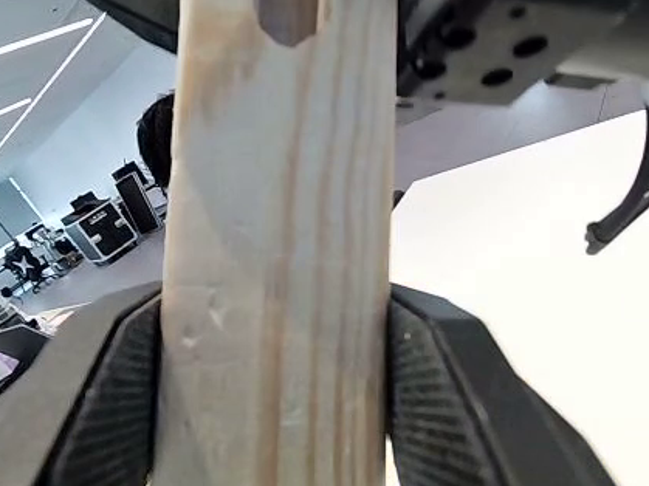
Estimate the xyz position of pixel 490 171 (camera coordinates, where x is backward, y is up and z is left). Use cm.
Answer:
(-87.7, 12.4, -28.8)

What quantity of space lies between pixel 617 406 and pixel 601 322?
99 mm

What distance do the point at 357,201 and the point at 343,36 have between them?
30mm

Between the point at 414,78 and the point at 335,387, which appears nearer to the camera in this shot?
the point at 335,387

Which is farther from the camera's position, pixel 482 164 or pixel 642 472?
pixel 482 164

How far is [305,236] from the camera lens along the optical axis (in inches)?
3.24

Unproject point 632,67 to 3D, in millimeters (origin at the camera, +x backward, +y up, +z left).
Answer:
(-112, 37, -65)

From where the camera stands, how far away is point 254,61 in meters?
0.086

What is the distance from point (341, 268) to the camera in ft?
0.272

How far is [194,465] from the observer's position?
73 mm

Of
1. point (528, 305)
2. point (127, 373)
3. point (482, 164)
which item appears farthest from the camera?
point (482, 164)

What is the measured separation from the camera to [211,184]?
0.082 m

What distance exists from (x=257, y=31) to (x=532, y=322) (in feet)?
1.533

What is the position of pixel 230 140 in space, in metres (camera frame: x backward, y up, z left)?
(-0.083, 0.018, 0.017)

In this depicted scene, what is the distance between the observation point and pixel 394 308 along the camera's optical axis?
0.084 m

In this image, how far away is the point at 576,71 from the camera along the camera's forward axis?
0.375 feet

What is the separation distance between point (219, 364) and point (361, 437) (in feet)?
0.090

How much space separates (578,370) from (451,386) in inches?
15.92

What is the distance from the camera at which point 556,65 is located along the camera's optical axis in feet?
0.340

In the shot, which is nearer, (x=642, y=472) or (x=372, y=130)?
(x=372, y=130)

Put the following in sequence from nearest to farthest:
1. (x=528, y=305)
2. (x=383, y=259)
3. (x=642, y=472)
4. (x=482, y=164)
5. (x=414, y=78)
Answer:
1. (x=383, y=259)
2. (x=414, y=78)
3. (x=642, y=472)
4. (x=528, y=305)
5. (x=482, y=164)

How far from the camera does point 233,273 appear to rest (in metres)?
0.079

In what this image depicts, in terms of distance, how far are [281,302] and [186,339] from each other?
1.7cm
